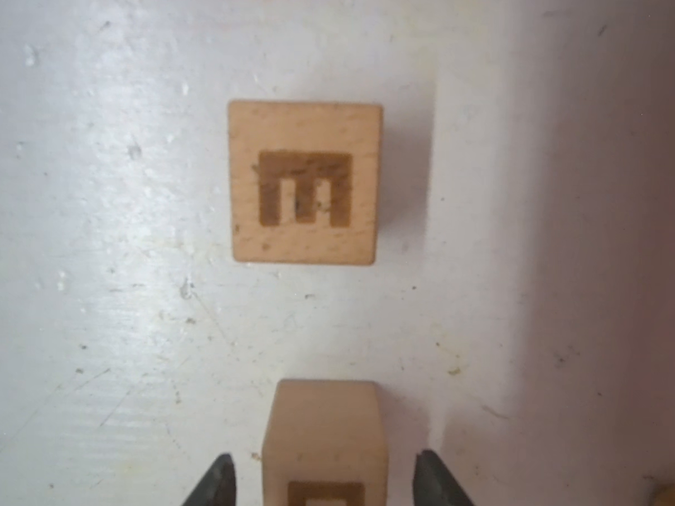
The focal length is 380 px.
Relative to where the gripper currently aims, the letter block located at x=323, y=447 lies 0.2 cm left and 1.1 cm up.
